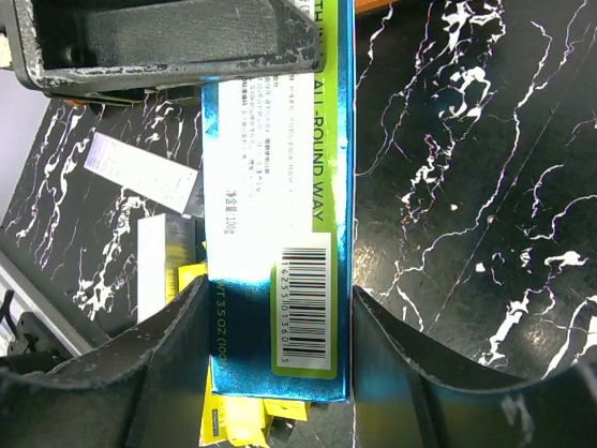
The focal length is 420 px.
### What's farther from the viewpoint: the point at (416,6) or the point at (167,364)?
Looks like the point at (416,6).

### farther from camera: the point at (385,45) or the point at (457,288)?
That would be the point at (385,45).

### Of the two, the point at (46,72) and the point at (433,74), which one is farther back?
The point at (433,74) is further away.

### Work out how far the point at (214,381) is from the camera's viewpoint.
13.4 centimetres or so.

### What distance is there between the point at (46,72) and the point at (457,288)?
Just about 28.6 centimetres.

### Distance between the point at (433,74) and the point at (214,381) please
~30.3 centimetres

